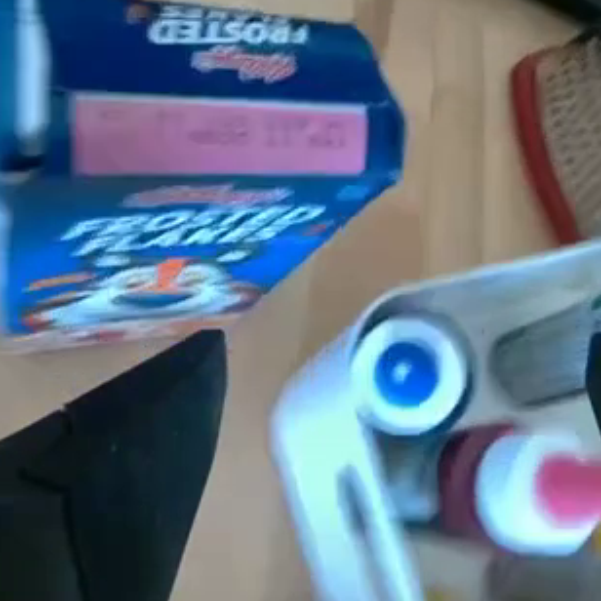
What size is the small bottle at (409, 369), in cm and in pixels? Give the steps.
Real size ≈ 3.0 cm
Edge pixels: (400, 317), (421, 434)
Size in the image = √((421 - 400)² + (434 - 317)²) = 119 px
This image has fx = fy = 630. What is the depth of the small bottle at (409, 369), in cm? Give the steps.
Distance = focal length · real size / size in the image = 630 · 3.0 / 119 = 15.9 cm
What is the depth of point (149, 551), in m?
0.076
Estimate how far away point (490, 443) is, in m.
0.164
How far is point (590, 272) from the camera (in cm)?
24.0
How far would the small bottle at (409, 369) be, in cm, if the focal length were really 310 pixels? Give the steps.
Distance = focal length · real size / size in the image = 310 · 3.0 / 119 = 7.8 cm
